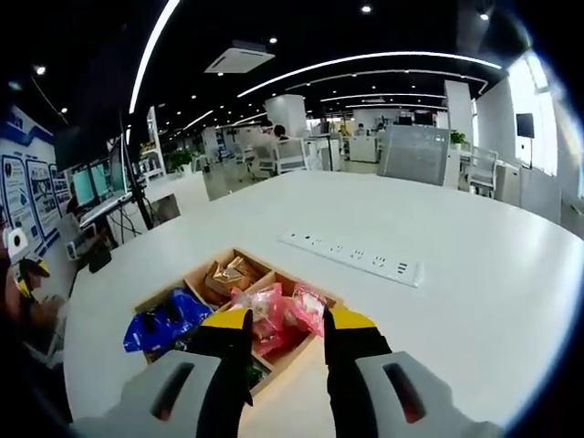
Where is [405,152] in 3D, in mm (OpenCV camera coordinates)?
(680, -407, 919)

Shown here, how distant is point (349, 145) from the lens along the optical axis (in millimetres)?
4703

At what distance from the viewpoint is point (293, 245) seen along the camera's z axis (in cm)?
39.1

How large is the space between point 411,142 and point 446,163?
261 millimetres

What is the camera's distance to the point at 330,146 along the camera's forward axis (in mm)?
3146

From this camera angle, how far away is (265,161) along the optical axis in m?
3.275

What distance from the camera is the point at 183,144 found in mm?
4636

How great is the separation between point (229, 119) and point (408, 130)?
5.292 metres

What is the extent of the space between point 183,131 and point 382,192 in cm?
575.1

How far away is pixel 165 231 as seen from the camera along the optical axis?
0.550 meters

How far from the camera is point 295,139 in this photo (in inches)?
105.37

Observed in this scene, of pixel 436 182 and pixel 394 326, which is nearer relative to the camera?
pixel 394 326

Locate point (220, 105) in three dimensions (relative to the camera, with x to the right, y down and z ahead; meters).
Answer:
(-1.938, -3.312, 4.450)

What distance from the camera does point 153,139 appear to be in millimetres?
2513

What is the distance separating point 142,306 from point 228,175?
4.741m

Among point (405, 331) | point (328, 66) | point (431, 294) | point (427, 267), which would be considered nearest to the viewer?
point (405, 331)

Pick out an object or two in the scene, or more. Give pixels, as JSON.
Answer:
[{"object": "wooden tray", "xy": [165, 294]}]

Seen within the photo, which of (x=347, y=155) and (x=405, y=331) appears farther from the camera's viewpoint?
(x=347, y=155)
